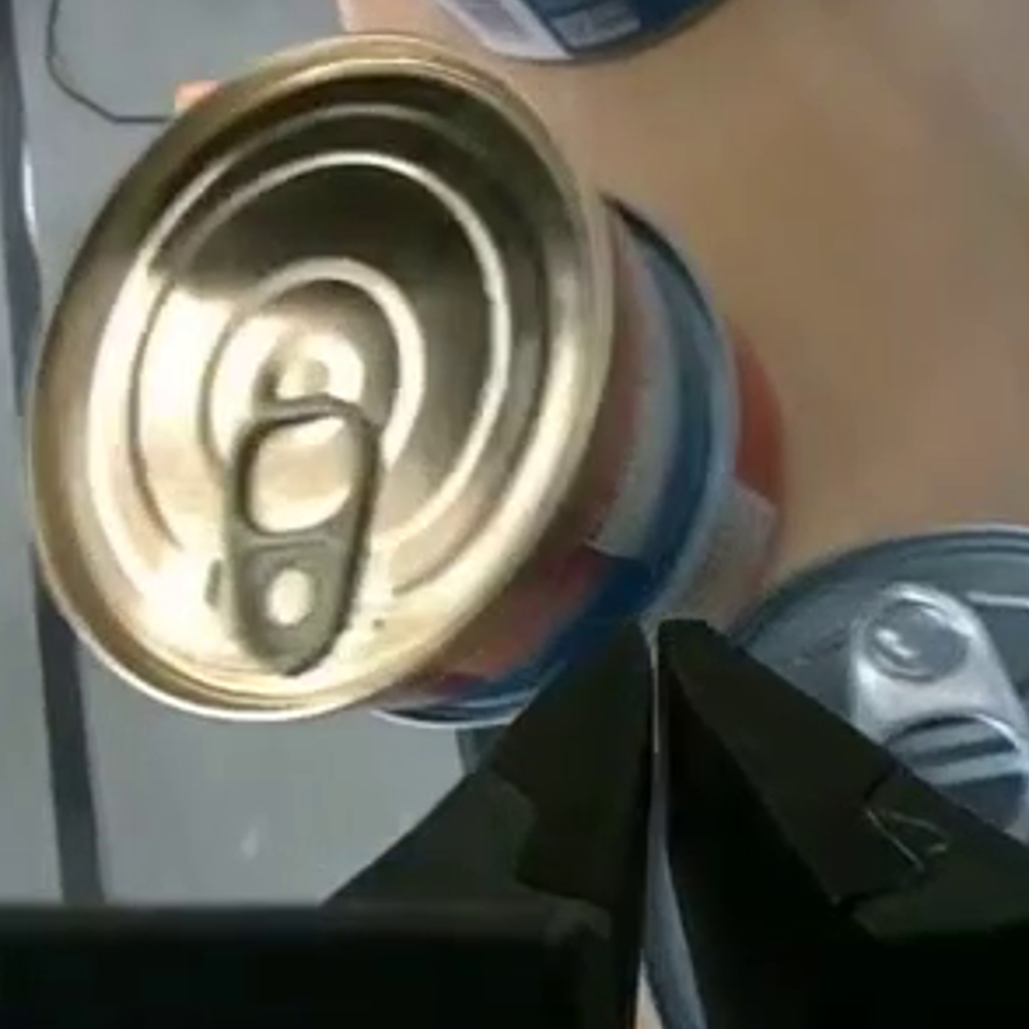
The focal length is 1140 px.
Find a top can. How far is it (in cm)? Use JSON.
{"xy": [323, 358], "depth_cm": 13.2}
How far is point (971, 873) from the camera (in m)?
0.060
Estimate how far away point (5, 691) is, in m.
1.438
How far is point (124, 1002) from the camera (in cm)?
3.5
